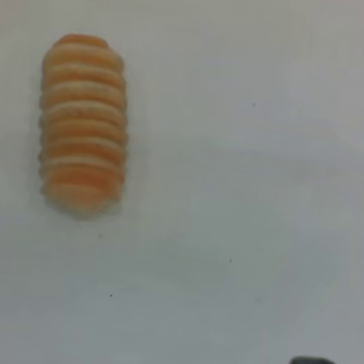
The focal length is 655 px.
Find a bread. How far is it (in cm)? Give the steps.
Position in the image: (84, 123)
Opposite edges: (39, 124), (126, 124)
Apparent span = 126 - 39 = 87 px
Actual span ≈ 6.3 cm
Depth = focal length × actual span / apparent span = 655 × 6.3 / 87 = 47.4 cm
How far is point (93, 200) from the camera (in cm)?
44.5
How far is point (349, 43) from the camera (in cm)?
54.3
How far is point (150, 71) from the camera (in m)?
0.53
